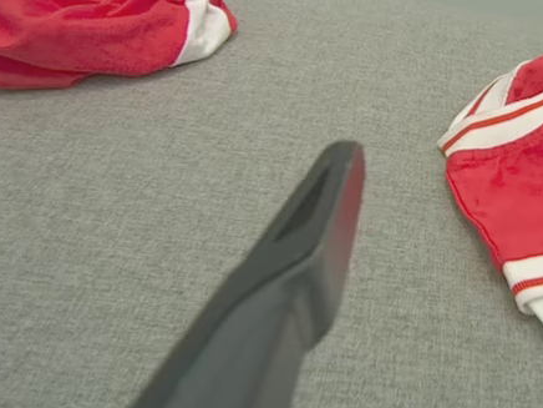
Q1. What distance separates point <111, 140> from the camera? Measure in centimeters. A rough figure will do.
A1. Maybe 30 cm.

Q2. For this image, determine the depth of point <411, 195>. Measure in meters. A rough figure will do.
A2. 0.26 m, roughly.

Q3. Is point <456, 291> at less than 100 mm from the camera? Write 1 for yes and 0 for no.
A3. 0

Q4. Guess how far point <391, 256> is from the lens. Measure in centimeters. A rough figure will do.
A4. Maybe 24 cm.

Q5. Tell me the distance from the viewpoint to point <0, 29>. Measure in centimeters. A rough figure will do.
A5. Looks like 32 cm.

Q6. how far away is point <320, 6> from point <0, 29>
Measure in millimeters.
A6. About 186 mm.

